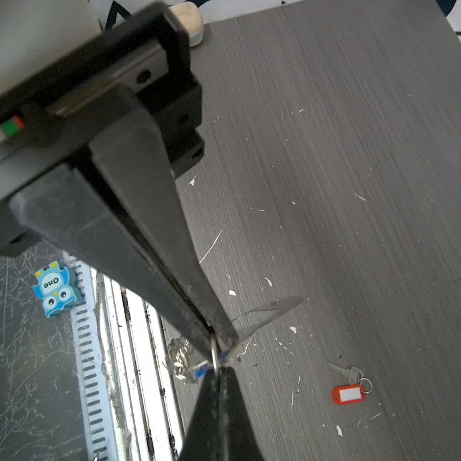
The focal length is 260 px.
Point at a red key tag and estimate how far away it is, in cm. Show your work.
Position in the image: (347, 394)
Edges: (332, 397), (365, 392)
Apparent size = √((365 - 332)² + (397 - 392)²) = 33 px
True size ≈ 4.9 cm
Depth = focal length × true size / apparent size = 260 × 4.9 / 33 = 38.6 cm
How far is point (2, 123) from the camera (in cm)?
7.2
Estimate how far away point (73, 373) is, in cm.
37.2
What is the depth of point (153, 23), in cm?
8.0
